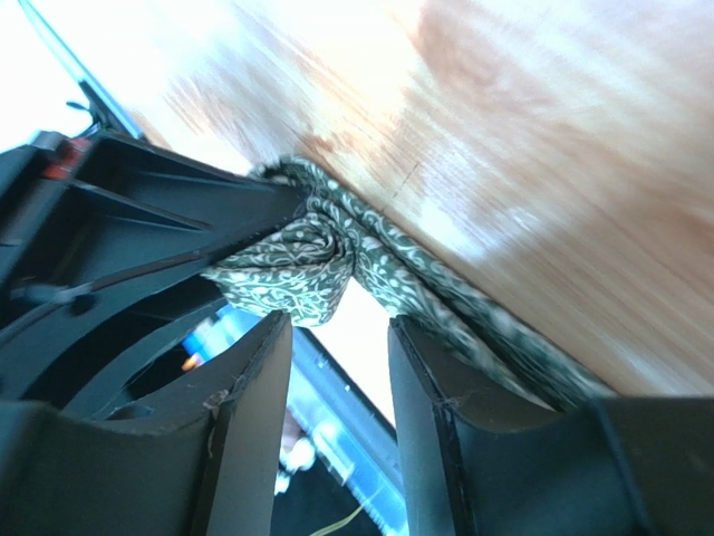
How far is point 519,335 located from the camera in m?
0.121

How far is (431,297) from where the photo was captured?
143mm

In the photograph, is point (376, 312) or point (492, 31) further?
point (376, 312)

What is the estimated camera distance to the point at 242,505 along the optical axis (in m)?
0.079

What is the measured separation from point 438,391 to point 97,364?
141 millimetres

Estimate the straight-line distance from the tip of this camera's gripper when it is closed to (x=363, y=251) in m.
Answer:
0.026

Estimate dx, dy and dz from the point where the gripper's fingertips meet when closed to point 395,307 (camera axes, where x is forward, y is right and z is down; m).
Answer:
(0.012, 0.019, -0.003)

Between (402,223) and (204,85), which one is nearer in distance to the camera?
(402,223)

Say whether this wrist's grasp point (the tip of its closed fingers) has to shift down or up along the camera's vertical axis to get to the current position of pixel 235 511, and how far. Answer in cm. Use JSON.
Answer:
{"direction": "down", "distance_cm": 2.2}

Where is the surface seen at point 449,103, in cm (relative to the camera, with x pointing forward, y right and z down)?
(9.6, 1.8, -3.3)

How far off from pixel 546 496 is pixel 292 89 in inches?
5.22

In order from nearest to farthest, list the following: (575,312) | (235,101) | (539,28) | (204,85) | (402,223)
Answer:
(539,28)
(575,312)
(402,223)
(235,101)
(204,85)

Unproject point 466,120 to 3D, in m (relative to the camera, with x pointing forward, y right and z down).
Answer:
(0.094, 0.021, -0.029)

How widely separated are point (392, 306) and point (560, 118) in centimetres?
9.7

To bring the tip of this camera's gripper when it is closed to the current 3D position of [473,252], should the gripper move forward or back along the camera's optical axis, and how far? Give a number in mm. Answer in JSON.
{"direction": "back", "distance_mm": 30}

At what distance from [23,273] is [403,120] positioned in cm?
12.2

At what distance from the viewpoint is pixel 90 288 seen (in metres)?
0.146

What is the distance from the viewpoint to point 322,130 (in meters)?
0.146

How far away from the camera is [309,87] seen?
13.7 centimetres

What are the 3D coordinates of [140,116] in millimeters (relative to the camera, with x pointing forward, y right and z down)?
(407, -188, -131)

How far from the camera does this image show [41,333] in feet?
0.464

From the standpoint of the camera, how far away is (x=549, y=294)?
4.15 inches

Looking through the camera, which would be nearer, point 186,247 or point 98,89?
point 186,247

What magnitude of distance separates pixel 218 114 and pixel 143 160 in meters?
0.058

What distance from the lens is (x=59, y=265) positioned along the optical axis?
15.4 centimetres

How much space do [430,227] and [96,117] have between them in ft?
1.759

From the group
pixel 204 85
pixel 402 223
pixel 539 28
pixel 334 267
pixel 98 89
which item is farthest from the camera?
pixel 98 89
